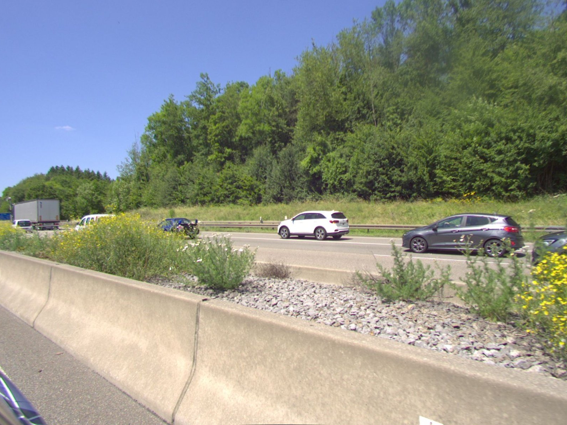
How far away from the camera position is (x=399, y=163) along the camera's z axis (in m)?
30.1

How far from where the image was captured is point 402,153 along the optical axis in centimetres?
2838

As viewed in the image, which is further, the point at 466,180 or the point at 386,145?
the point at 386,145

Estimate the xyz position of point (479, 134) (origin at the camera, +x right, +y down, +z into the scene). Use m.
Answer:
(13.94, -5.41, 25.02)

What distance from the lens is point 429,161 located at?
90.5 ft

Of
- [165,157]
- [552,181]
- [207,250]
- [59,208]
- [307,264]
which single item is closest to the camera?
[207,250]

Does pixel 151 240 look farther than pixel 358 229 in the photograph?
No

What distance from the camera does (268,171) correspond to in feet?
131

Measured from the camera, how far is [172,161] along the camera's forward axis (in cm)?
5797

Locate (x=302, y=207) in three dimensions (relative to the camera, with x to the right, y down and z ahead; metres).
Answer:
(1.84, -0.53, 34.05)

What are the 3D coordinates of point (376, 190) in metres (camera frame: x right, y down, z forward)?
(7.94, -1.84, 30.27)

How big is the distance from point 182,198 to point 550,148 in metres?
41.4

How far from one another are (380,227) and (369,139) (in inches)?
463

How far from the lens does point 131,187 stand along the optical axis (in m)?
60.2

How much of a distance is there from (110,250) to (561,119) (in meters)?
27.2

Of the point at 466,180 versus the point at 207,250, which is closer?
the point at 207,250

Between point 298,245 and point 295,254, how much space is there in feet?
13.2

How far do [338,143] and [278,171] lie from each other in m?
7.13

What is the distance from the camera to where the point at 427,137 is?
1091 inches

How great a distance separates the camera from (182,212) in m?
46.0

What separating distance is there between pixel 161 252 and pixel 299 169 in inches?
1312

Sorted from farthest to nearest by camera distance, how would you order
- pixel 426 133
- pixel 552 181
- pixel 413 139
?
1. pixel 413 139
2. pixel 426 133
3. pixel 552 181

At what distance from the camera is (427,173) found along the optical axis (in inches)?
1075
